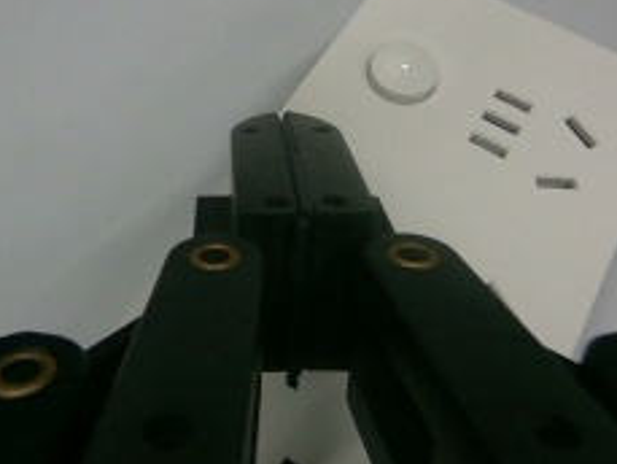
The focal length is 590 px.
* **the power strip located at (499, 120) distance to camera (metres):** 0.12
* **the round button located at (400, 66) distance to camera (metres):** 0.12
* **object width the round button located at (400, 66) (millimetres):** 15
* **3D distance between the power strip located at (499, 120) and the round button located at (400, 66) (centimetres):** 2
